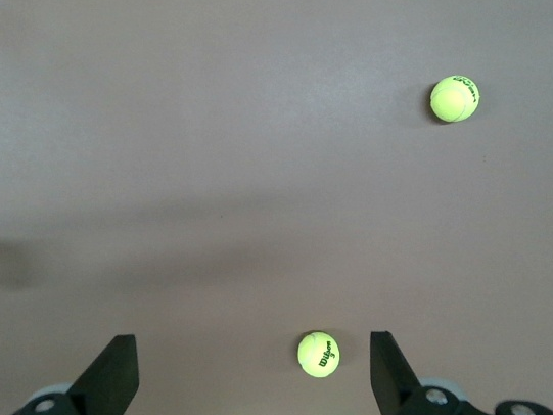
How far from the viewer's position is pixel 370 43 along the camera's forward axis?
597mm

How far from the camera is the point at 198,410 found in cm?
71.7

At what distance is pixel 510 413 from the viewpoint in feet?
0.321

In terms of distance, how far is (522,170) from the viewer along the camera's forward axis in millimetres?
627

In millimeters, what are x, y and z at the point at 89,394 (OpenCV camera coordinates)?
(-56, 55, 119)

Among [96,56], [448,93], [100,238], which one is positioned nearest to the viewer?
[448,93]

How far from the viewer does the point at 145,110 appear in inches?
24.49

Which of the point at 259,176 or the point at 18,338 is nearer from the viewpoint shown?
the point at 259,176

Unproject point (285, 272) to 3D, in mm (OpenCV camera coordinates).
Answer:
(15, 108, 667)

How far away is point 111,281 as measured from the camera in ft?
2.214

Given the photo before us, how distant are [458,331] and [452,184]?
25.7 cm

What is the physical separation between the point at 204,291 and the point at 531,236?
551 mm

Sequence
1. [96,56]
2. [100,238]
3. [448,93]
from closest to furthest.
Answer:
[448,93] < [96,56] < [100,238]

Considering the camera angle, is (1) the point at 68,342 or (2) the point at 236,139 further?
(1) the point at 68,342

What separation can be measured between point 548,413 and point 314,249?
56.3 centimetres

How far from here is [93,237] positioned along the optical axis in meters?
0.662

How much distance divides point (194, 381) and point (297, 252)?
0.298 metres

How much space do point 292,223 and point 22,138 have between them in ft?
1.500

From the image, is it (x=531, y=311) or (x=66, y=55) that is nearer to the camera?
(x=66, y=55)

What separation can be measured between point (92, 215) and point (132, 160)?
0.376ft

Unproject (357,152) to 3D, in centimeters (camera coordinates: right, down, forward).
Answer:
(12.9, -8.8, 62.8)

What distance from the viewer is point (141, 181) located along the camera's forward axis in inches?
25.31

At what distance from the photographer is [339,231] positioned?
65.2 cm
